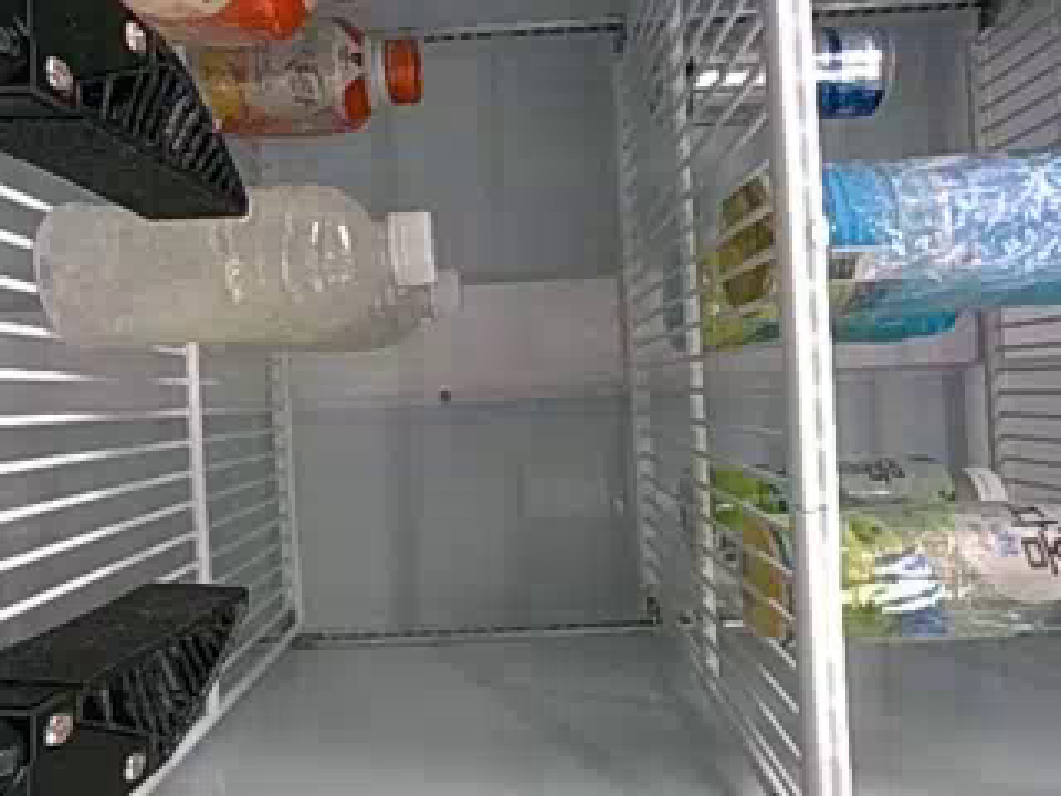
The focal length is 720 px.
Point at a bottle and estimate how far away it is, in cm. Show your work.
Position in the image: (303, 276)
Endpoints: (38, 268), (432, 268)
Apparent size = 432 - 38 = 394 px
Real size: about 15.3 cm
Distance from the camera = focal length * real size / apparent size = 720 * 15.3 / 394 = 28.0 cm
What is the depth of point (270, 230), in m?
0.277
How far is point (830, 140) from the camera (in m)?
0.582
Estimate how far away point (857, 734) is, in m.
0.373
